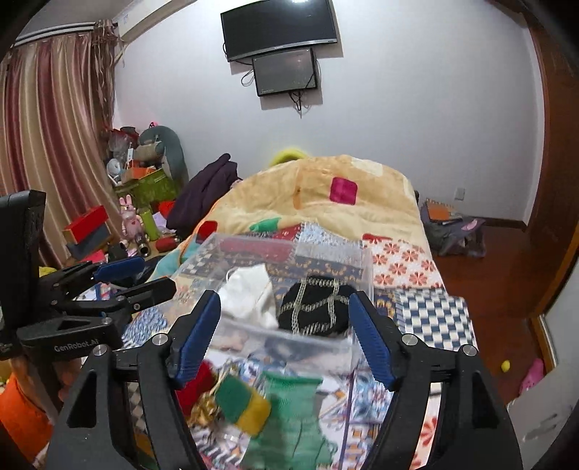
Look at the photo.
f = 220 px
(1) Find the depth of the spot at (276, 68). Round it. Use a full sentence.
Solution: In this image, the depth of the spot at (276, 68) is roughly 108 cm.
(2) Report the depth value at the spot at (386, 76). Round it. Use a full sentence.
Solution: The spot at (386, 76) has a depth from the camera of 99 cm.
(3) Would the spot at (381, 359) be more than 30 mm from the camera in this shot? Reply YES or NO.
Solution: YES.
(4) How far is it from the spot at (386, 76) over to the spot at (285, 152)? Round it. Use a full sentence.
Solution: The direct distance between the spot at (386, 76) and the spot at (285, 152) works out to 87 cm.
